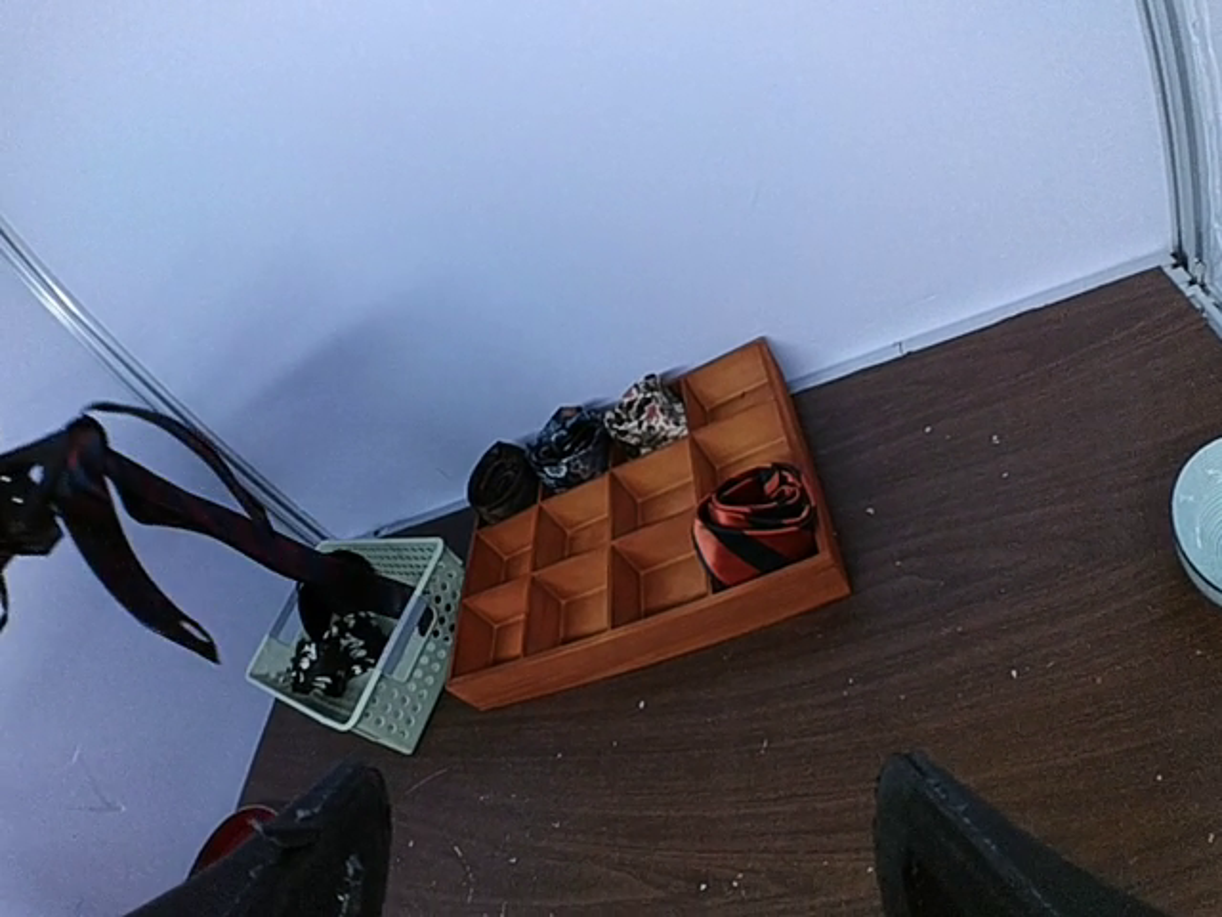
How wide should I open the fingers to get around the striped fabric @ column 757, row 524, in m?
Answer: 0.086 m
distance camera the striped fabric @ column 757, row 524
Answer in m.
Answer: 0.409 m
